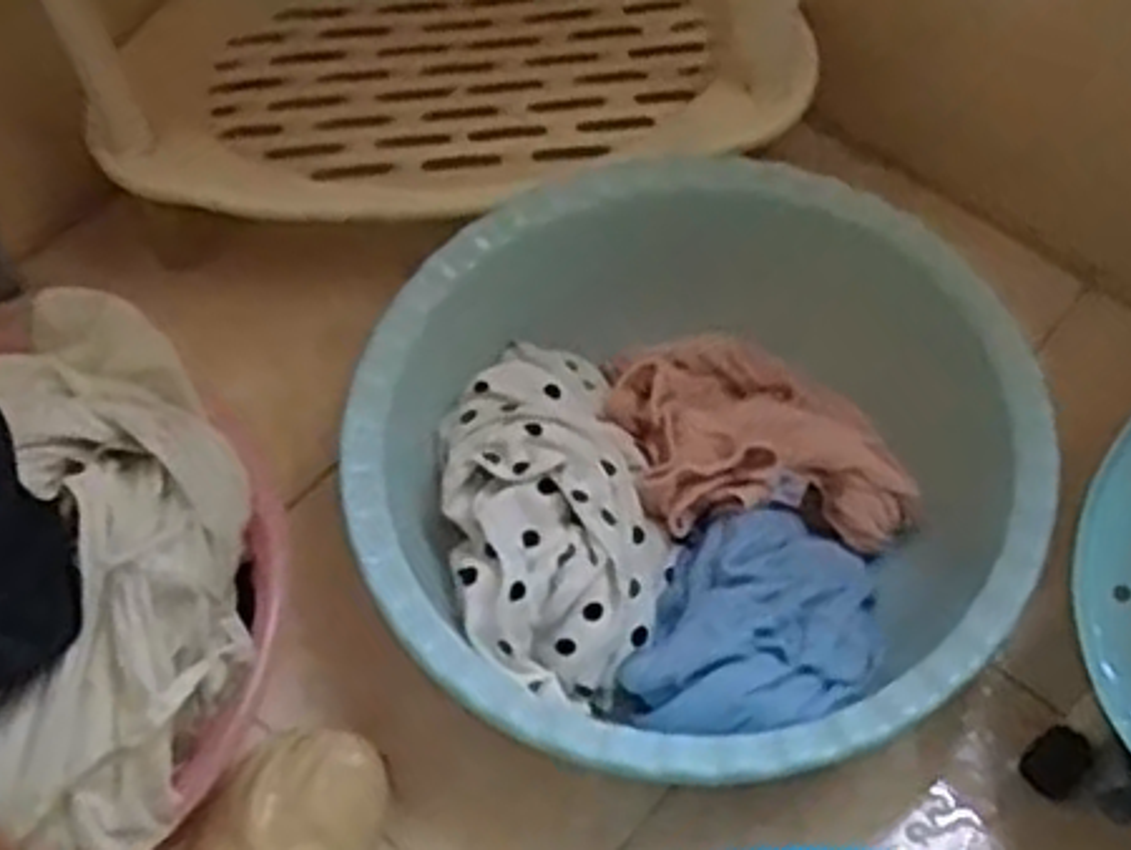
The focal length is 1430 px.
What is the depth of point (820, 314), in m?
0.76
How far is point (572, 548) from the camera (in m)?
0.77
